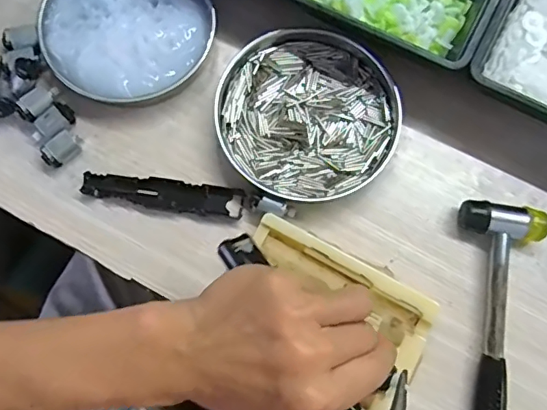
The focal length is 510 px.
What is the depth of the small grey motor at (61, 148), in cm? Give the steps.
Opposite edges: (45, 161), (77, 136)
True size ≈ 3.1 cm
Size in the image = √((77 - 45)² + (161 - 136)²) = 41 px
Depth = focal length · true size / size in the image = 510 · 3.1 / 41 = 38.6 cm
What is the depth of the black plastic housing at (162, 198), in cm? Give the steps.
Opposite edges: (82, 183), (241, 205)
True size ≈ 12.0 cm
Size in the image = √((241 - 82)² + (205 - 183)²) = 161 px
Depth = focal length · true size / size in the image = 510 · 12.0 / 161 = 38.0 cm
